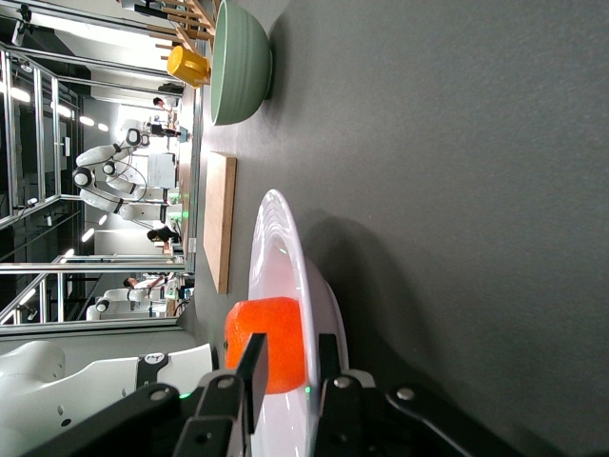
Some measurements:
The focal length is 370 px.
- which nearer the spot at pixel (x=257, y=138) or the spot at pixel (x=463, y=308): The spot at pixel (x=463, y=308)
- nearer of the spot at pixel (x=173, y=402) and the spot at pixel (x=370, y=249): The spot at pixel (x=173, y=402)
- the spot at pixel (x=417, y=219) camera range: 164 mm
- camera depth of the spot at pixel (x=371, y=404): 114 mm
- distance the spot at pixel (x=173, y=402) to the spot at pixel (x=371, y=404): 62 mm
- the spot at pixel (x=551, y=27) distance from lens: 107 mm
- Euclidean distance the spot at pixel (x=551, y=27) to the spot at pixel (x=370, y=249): 122 mm
